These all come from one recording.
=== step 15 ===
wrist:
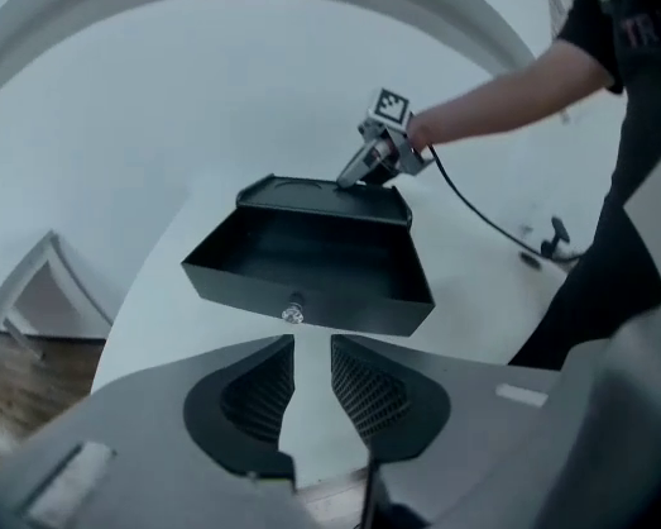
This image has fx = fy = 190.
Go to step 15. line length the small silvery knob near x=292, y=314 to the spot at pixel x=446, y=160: 86.8 centimetres
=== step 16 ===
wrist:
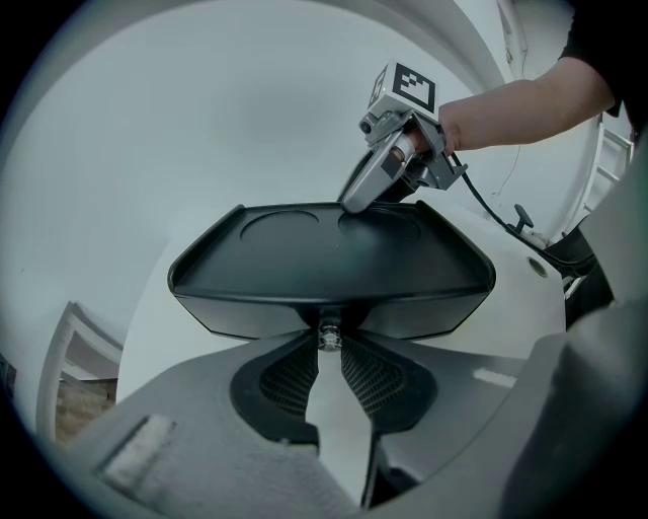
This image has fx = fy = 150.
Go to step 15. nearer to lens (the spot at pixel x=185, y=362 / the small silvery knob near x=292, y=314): the spot at pixel x=185, y=362
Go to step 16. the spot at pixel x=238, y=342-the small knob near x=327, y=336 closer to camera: the small knob near x=327, y=336
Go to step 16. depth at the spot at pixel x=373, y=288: 9.6 centimetres
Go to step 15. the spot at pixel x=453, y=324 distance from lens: 20.7 centimetres
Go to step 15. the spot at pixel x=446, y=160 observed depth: 67.4 centimetres
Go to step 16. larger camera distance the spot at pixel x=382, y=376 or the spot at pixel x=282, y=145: the spot at pixel x=282, y=145
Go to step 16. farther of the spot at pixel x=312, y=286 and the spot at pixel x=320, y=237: the spot at pixel x=320, y=237
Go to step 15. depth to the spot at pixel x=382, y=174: 35.4 centimetres
